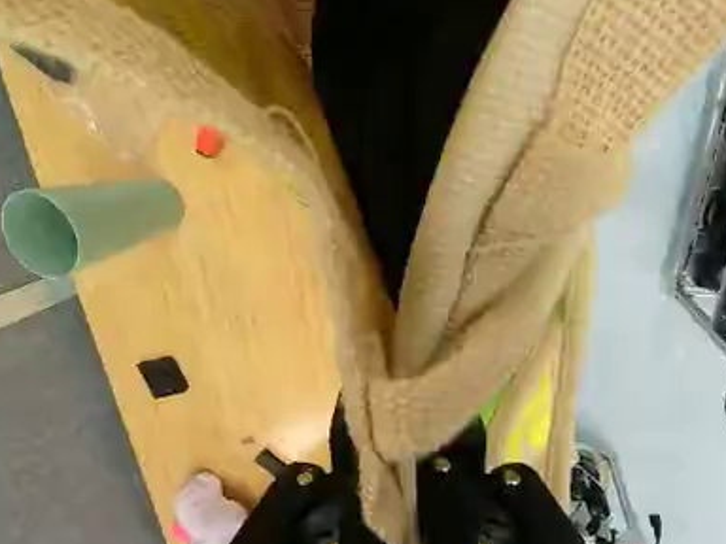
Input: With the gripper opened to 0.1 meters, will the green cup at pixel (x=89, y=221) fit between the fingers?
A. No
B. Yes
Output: B
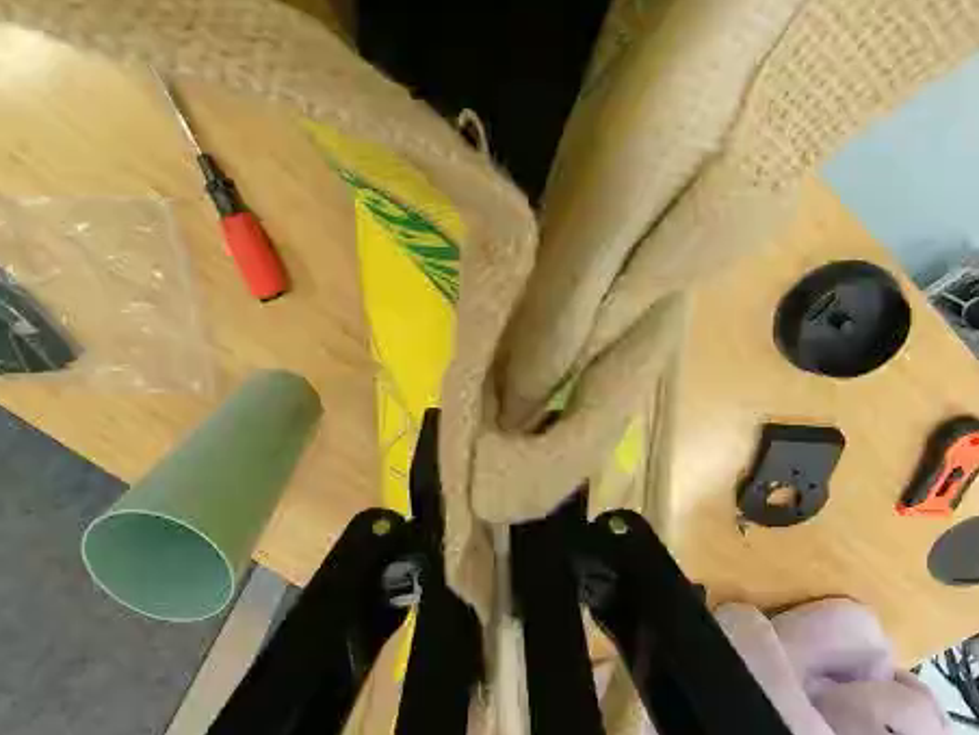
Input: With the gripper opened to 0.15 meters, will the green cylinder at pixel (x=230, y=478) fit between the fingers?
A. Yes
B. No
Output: A
